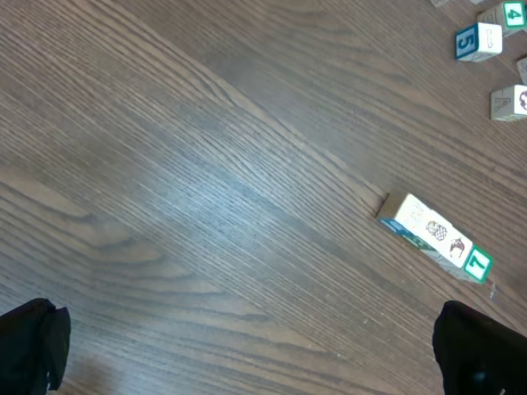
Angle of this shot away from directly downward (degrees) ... 19
